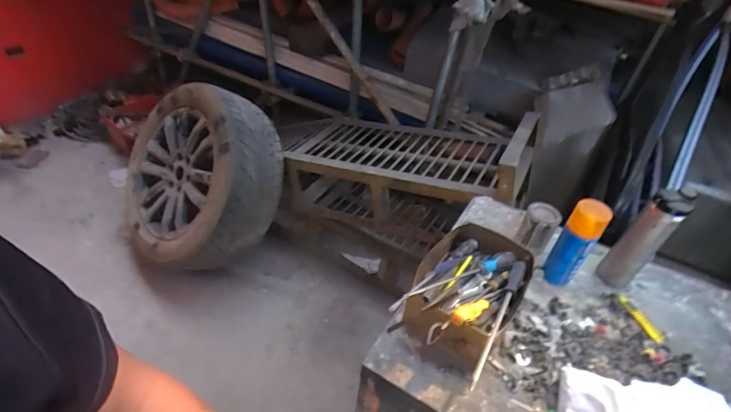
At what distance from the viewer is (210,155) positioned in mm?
1474

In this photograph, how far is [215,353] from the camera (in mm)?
1448

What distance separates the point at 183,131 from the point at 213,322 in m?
0.733

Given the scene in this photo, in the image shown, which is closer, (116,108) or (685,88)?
(685,88)

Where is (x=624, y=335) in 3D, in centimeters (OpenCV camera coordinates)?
(50.4, 25.1, 78.5)

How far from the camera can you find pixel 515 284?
0.768 meters

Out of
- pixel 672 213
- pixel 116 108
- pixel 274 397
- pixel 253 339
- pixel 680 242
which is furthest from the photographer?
pixel 116 108

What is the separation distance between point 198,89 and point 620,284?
1466 mm

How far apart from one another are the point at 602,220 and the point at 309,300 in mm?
1166

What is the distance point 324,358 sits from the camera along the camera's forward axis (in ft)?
4.788

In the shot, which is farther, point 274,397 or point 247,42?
point 247,42

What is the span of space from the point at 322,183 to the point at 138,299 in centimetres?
85.5

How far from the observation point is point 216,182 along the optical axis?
139.7 centimetres

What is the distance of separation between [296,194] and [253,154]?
0.388 m

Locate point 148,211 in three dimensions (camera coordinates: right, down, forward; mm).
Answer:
(-854, 20, 1588)

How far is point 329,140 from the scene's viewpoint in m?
1.711

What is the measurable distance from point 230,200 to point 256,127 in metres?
0.300

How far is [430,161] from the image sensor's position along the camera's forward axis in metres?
1.513

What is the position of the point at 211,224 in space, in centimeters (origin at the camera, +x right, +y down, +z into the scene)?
(-53.0, 6.4, 138.6)

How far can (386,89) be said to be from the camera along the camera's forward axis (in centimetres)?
200.2

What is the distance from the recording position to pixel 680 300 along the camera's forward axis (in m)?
0.869

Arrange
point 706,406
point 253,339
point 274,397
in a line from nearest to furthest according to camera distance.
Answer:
point 706,406 < point 274,397 < point 253,339

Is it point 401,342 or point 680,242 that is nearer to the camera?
point 401,342
